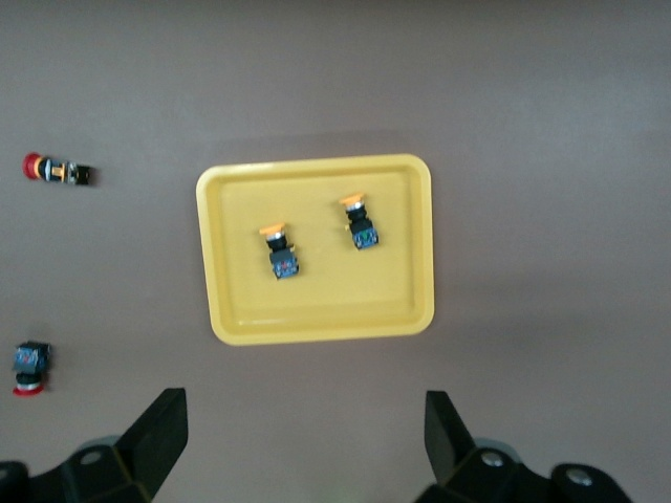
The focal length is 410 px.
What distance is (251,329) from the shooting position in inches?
24.39

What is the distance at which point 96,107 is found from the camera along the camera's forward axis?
582 millimetres

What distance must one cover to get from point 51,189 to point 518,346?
2.464ft

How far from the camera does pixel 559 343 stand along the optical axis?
24.90 inches

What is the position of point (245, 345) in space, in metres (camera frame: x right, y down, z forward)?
(-0.145, 0.145, 0.635)

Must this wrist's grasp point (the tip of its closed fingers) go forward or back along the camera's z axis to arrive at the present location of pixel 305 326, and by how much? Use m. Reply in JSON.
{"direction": "forward", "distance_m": 0.454}

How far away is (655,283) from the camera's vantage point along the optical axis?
0.618 m

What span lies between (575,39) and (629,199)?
0.246 m

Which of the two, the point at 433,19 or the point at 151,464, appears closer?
the point at 151,464

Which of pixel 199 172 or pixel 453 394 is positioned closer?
pixel 199 172

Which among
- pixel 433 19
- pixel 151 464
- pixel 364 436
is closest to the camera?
pixel 151 464

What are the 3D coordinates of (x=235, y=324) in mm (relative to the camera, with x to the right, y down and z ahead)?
(-158, 109, 622)

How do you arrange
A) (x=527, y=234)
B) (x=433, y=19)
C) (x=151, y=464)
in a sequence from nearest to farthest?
(x=151, y=464) → (x=433, y=19) → (x=527, y=234)

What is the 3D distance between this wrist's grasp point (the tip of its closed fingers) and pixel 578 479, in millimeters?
97

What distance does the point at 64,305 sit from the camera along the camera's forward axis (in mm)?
627

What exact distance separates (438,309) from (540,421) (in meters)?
0.256

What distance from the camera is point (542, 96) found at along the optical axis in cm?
57.7

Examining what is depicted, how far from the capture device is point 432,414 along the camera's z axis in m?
0.137

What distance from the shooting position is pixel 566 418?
0.652m

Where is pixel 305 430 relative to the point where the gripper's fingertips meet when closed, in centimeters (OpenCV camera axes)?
(-4.2, 22.8, 49.3)

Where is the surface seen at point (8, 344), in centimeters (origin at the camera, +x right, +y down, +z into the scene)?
(-52.1, 14.4, 63.6)

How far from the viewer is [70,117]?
1.916 ft

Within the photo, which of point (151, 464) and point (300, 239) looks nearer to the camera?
point (151, 464)

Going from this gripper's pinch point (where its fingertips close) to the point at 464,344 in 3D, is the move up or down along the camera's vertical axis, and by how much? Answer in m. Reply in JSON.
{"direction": "down", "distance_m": 0.083}

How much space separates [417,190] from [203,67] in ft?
1.151

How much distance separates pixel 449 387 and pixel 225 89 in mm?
565
